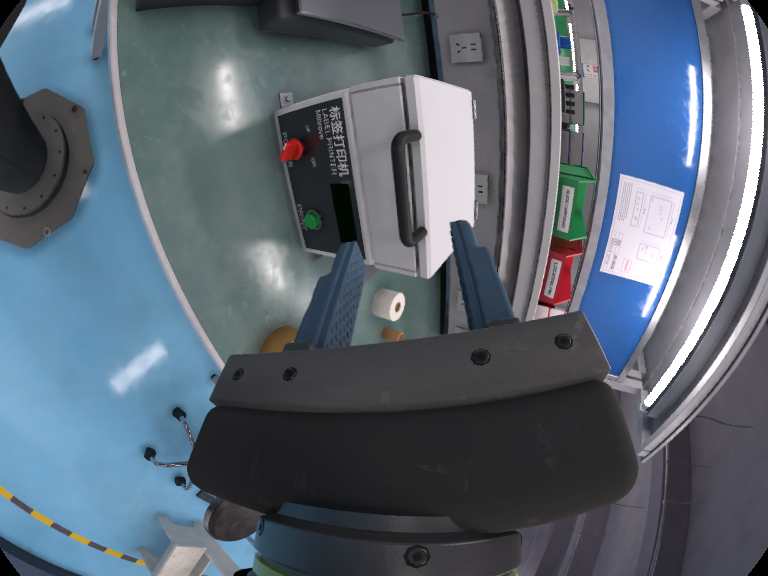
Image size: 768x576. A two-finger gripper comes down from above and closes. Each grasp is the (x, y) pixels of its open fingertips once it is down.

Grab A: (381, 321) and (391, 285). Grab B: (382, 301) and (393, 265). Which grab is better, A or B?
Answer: A

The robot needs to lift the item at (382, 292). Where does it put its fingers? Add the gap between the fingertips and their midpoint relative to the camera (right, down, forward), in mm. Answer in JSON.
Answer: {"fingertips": [[380, 321], [391, 285]], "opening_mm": 86, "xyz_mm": [5, 36, 653]}

